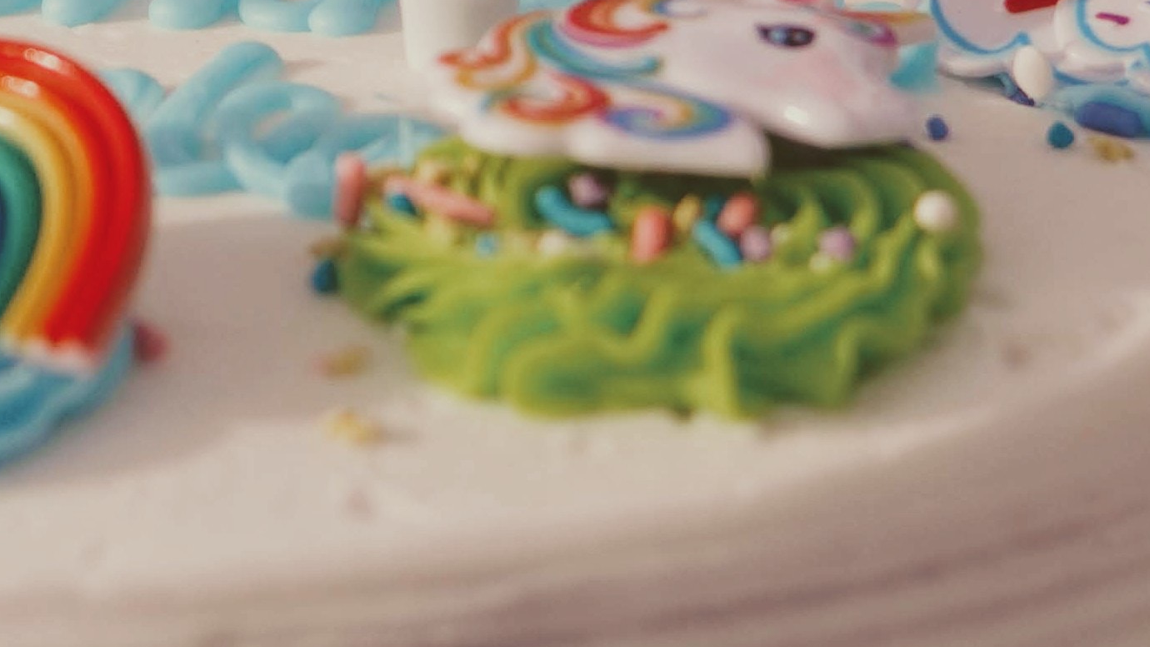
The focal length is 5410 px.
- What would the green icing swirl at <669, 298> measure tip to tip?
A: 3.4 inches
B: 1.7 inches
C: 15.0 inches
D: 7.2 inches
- B: 1.7 inches
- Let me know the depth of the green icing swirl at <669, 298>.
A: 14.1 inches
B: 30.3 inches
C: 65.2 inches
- A: 14.1 inches
